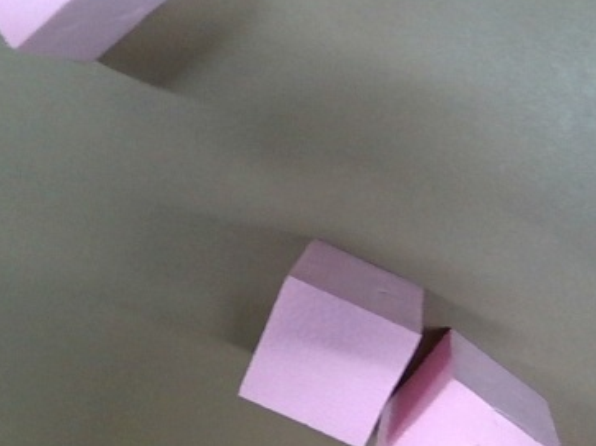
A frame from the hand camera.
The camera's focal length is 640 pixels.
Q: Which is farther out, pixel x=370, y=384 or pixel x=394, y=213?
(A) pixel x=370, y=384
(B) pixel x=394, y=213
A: B
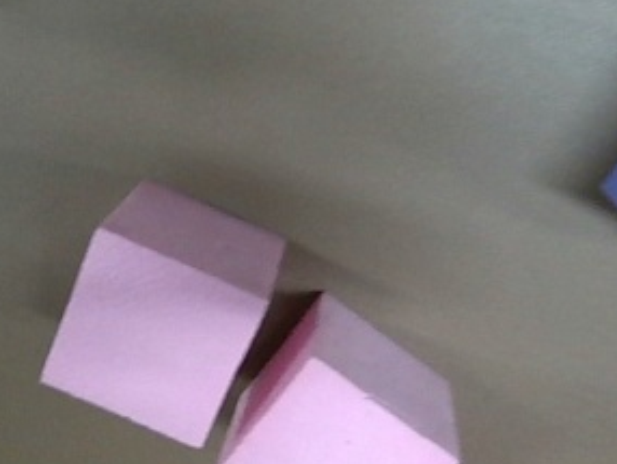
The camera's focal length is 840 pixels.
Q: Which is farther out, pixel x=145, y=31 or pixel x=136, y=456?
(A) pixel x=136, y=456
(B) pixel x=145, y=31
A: A
